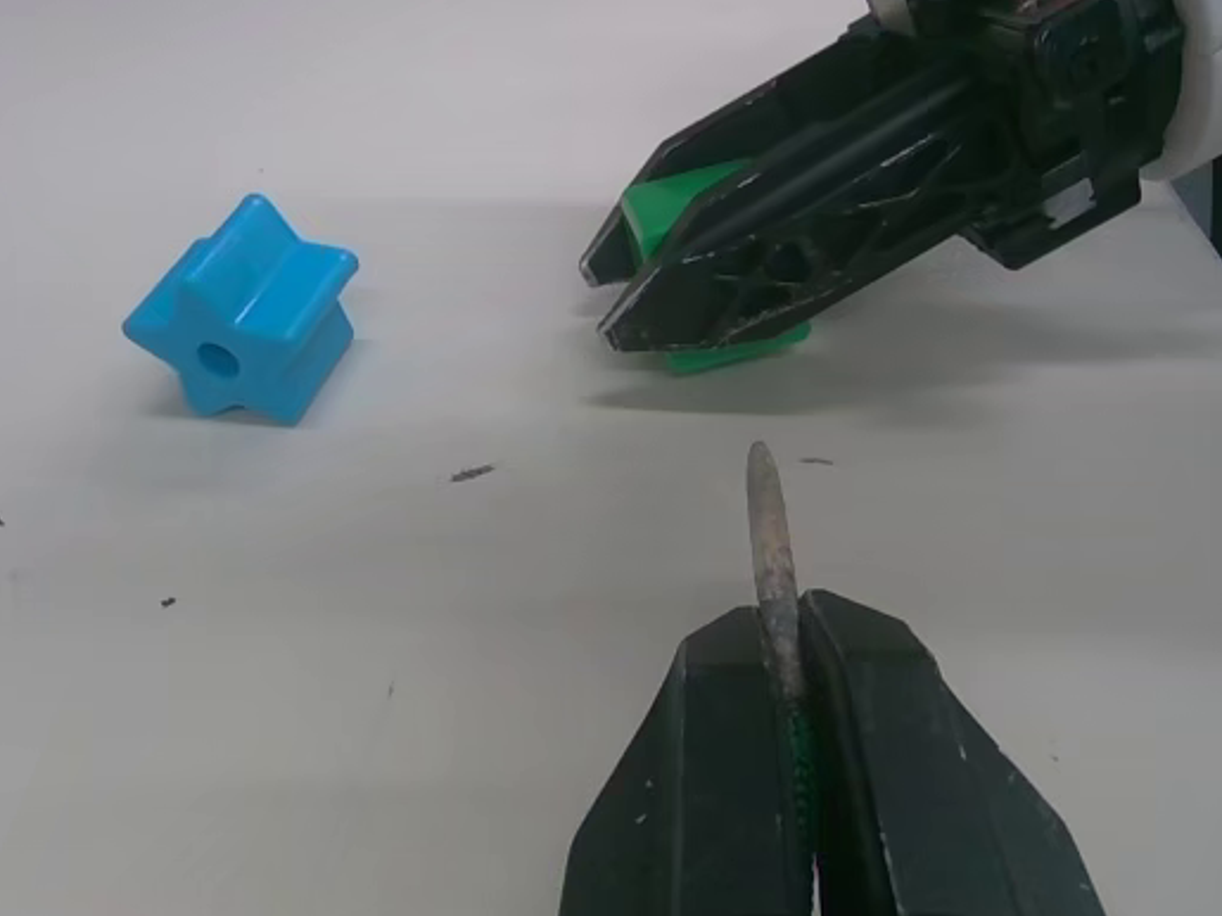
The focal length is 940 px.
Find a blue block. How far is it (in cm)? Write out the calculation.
Position in the image: (243, 316)
Endpoints: (187, 398), (319, 246)
Size in the image = sqrt((319 - 187)**2 + (398 - 246)**2) = 201 px
True size ~ 3.7 cm
Depth = focal length * true size / size in the image = 940 * 3.7 / 201 = 17.3 cm
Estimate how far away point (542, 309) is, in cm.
19.7
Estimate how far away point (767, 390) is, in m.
0.179
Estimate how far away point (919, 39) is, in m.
0.166
